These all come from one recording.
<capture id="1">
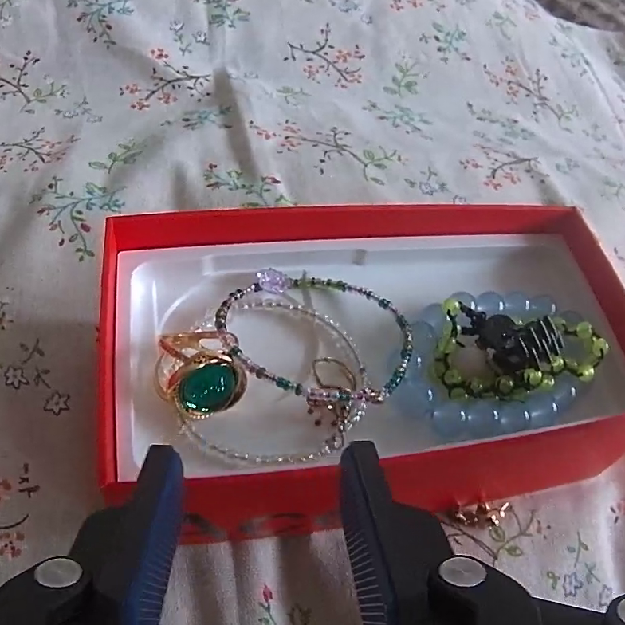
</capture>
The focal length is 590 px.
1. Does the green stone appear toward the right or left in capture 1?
left
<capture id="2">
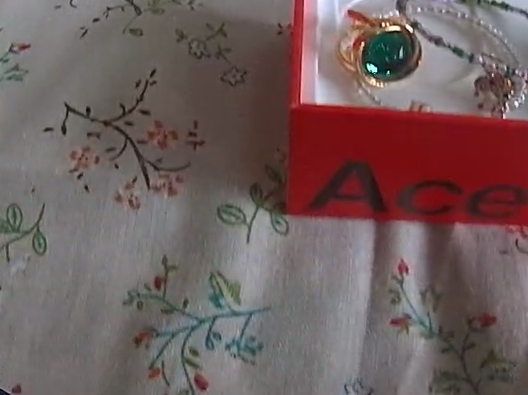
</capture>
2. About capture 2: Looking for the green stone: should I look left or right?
right
